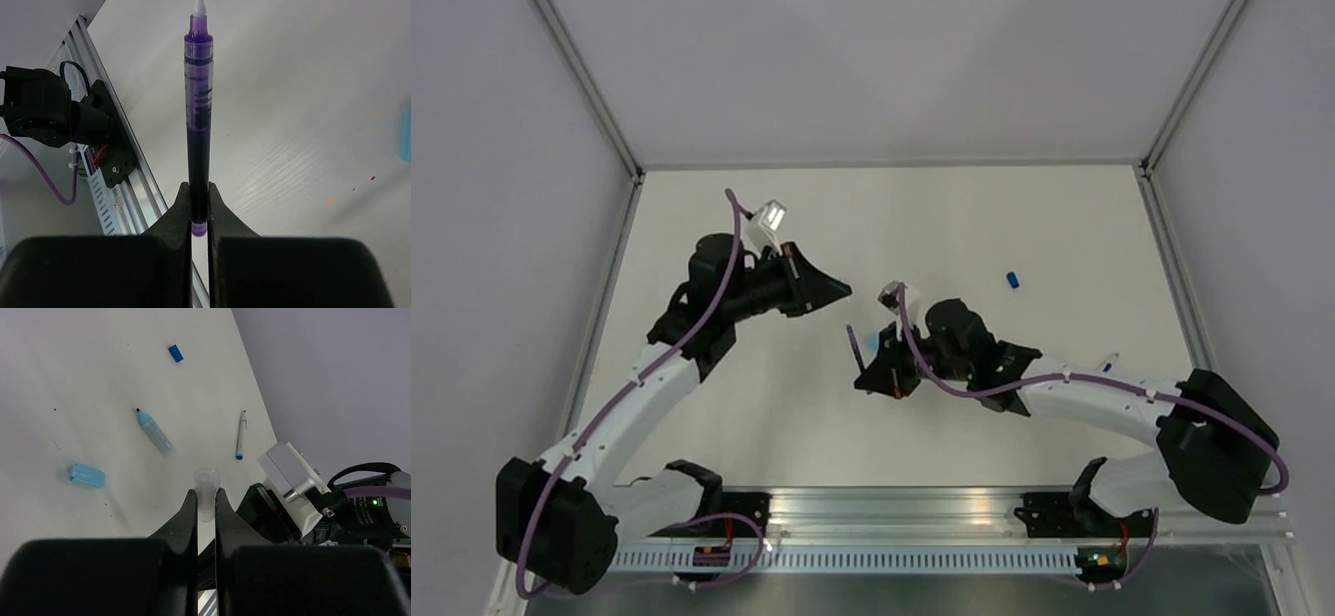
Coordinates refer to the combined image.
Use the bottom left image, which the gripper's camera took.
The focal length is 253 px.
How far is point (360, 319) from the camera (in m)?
0.601
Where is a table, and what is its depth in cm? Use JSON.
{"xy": [77, 385], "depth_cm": 33.8}
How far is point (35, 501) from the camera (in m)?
0.281
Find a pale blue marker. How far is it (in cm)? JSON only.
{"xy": [154, 432], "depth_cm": 41.1}
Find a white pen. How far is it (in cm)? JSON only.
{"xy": [241, 434], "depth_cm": 61.4}
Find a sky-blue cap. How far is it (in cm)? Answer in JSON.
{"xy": [87, 475], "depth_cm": 31.5}
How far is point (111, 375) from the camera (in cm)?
38.0
